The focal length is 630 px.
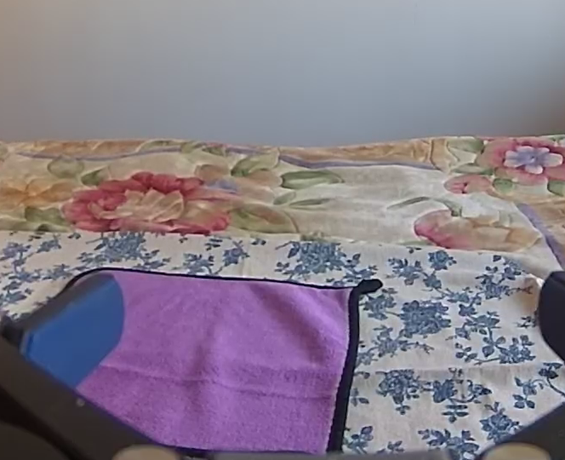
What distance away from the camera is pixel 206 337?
0.51 metres

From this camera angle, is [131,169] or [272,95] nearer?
[131,169]

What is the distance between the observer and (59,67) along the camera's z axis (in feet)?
6.13

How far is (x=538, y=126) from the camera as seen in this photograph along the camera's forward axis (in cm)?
174.3

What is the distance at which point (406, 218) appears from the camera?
0.83 metres

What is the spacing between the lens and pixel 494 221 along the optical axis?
80.2 centimetres

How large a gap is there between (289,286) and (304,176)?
1.414 ft

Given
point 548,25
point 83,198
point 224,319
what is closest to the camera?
point 224,319

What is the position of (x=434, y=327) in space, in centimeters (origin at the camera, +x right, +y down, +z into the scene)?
(13.0, 8.7, 53.4)

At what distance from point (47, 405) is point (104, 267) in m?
0.59

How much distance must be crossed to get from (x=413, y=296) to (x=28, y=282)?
1.258 ft

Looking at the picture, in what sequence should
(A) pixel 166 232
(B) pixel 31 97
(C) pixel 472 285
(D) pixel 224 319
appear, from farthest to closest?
(B) pixel 31 97, (A) pixel 166 232, (C) pixel 472 285, (D) pixel 224 319

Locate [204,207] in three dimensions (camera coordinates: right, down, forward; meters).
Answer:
(-0.110, -0.031, 0.891)

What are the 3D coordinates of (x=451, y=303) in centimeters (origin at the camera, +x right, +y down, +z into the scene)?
(15.5, 7.1, 57.1)

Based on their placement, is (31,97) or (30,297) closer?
(30,297)

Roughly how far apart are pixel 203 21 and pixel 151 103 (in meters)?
0.30

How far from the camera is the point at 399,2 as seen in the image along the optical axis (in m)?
1.68

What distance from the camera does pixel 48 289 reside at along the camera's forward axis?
0.60 meters

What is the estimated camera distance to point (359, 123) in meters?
1.81

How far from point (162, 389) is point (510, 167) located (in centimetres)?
75.1

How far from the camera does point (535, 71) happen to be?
168.8 cm

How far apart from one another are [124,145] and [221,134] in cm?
76.0

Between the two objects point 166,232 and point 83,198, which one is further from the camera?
point 83,198
